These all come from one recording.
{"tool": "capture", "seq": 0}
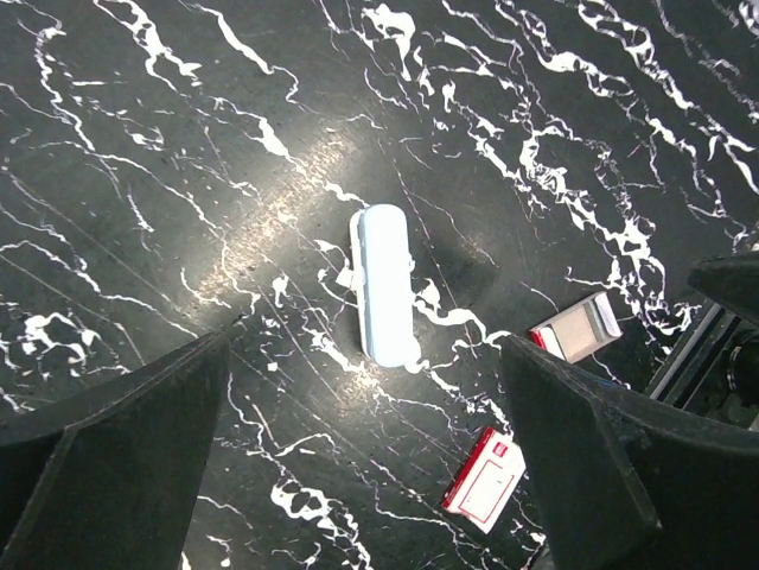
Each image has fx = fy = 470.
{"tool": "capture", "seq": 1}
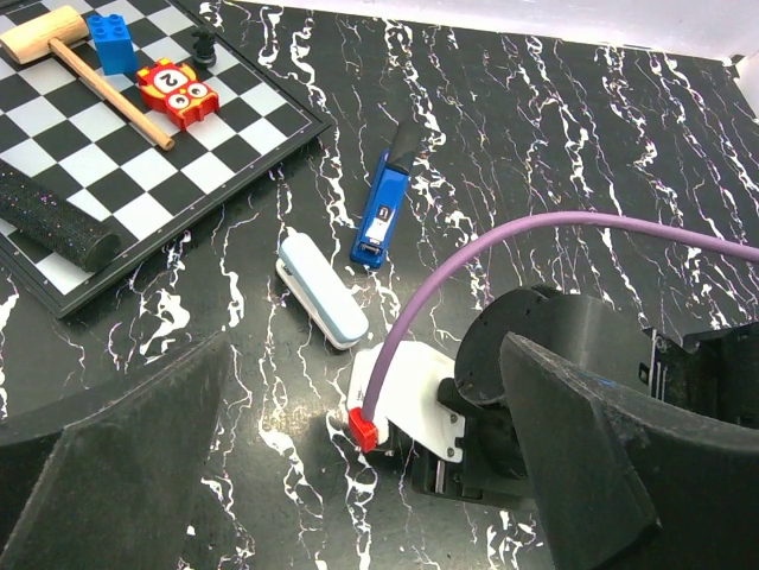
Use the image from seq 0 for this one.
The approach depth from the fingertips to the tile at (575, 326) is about 13.2 centimetres.
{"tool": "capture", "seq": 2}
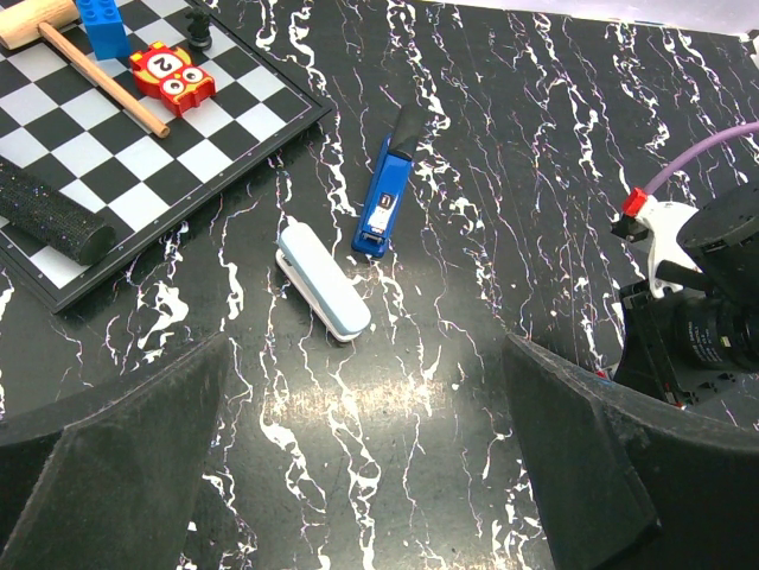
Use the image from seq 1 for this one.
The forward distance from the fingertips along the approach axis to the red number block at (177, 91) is 34.7 centimetres.
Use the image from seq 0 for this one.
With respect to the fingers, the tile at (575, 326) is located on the right.
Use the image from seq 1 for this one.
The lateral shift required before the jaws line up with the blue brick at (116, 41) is 23.8 centimetres left.
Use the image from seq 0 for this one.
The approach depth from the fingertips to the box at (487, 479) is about 3.1 centimetres.
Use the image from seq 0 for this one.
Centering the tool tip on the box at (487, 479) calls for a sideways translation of 8.8 centimetres right.
